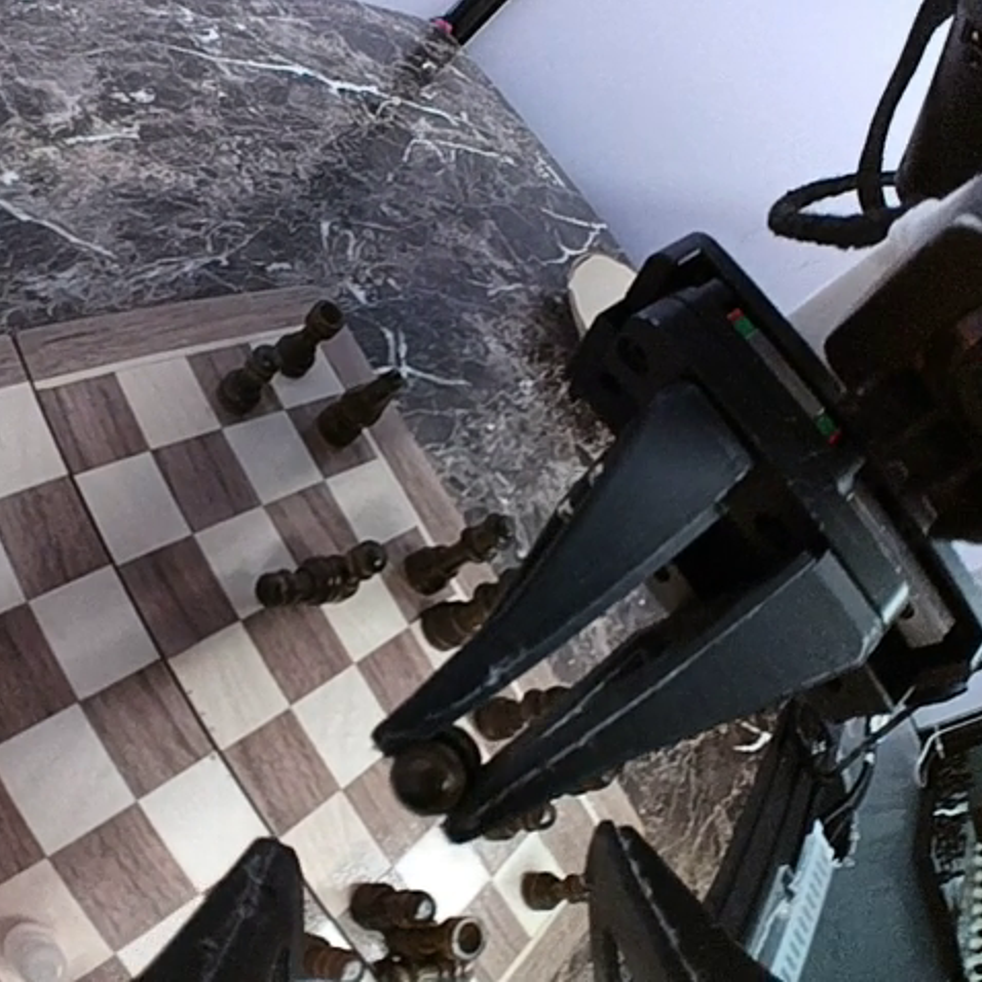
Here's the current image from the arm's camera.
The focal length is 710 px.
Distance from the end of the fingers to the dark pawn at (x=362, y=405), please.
Around 17.9 centimeters.
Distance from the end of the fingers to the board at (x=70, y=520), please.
Around 14.9 centimeters.
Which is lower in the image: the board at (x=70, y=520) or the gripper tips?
The gripper tips.
